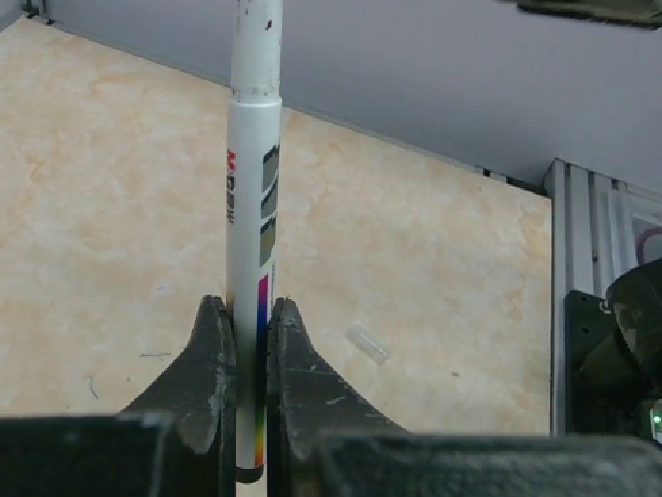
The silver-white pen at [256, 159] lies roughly 55 millimeters from the fingertips.
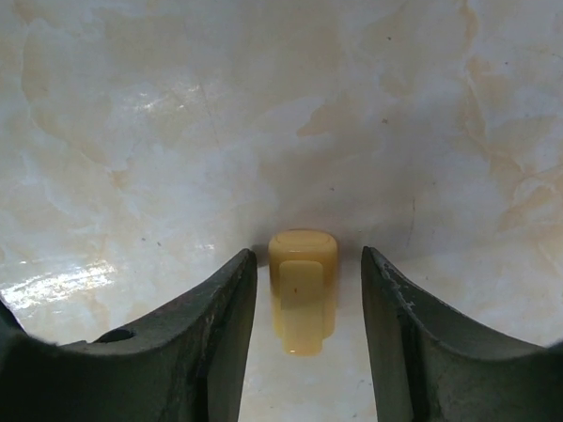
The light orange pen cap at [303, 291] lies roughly 16 millimeters from the fingertips.
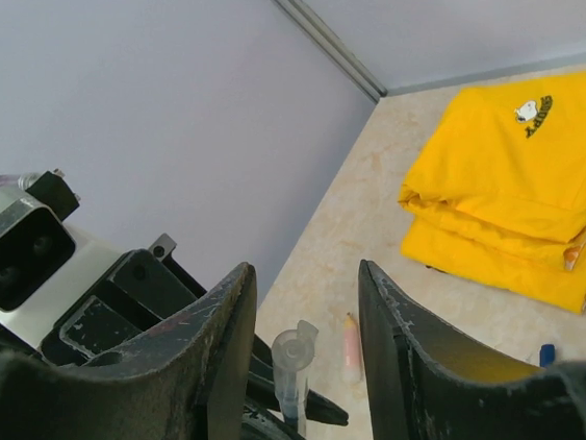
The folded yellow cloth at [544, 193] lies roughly 412 millimeters from the fingertips.
